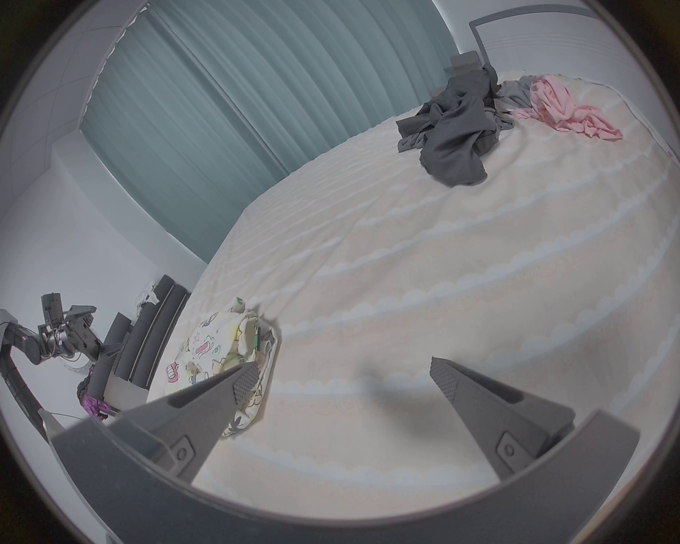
Seen from the camera, the spot at pixel (183, 232) lies at a depth of 69.3 inches.
From the camera's viewpoint, the closer of the spot at pixel (390, 159) and the spot at pixel (375, 418) is the spot at pixel (375, 418).
The spot at pixel (212, 159) sits deeper in the scene than the spot at pixel (471, 355), by 45.0 inches.
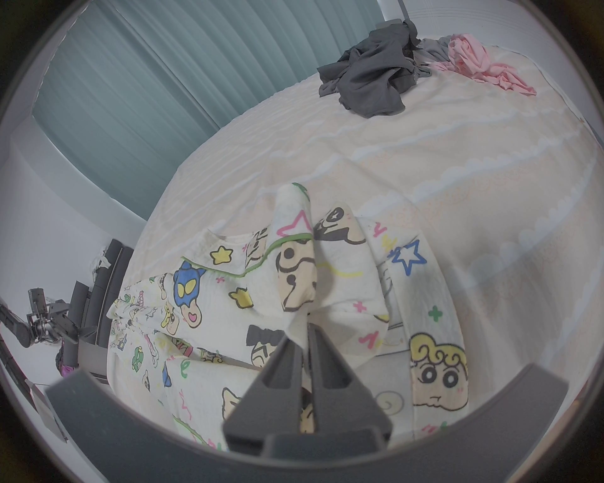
Seen from the camera, the spot at pixel (300, 297) lies at a depth of 2.9 inches.
From the camera's viewpoint, the closer of the spot at pixel (209, 137) and the spot at pixel (245, 304) is the spot at pixel (245, 304).
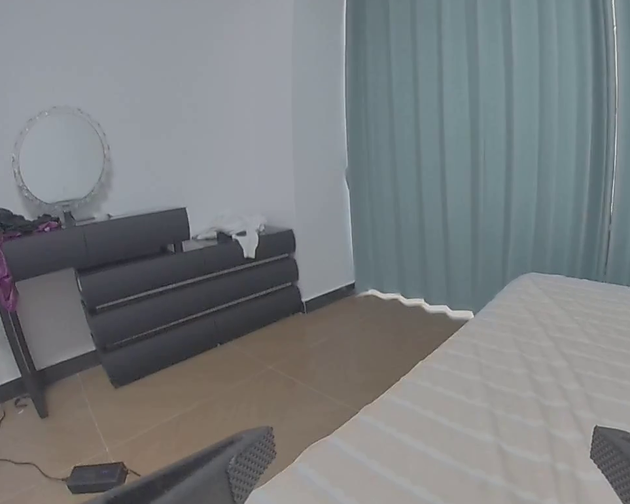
Seen from the camera, the spot at pixel (407, 425) lies at a depth of 21.4 inches.
From the camera's viewpoint, the closer of the spot at pixel (560, 338) and the spot at pixel (389, 452) is the spot at pixel (389, 452).
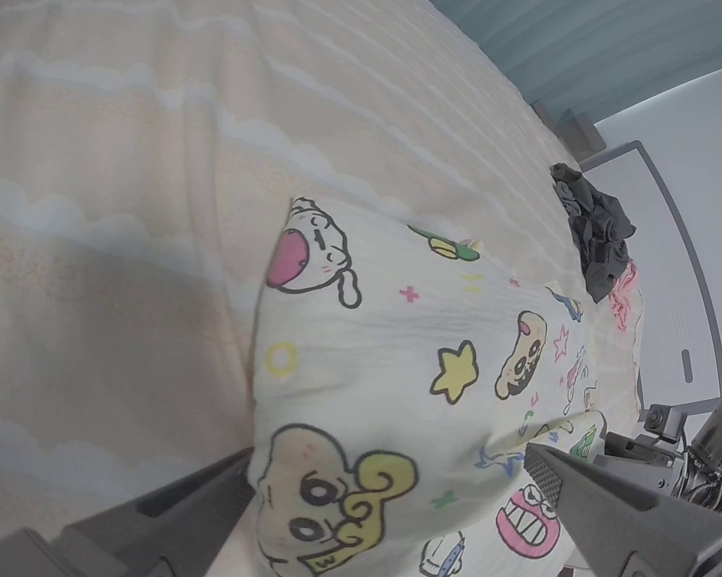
Seen from the camera, the spot at pixel (314, 291) lies at a depth of 3.3 inches.
From the camera's viewpoint, the closer of the spot at pixel (591, 280) and the spot at pixel (487, 492) is the spot at pixel (487, 492).
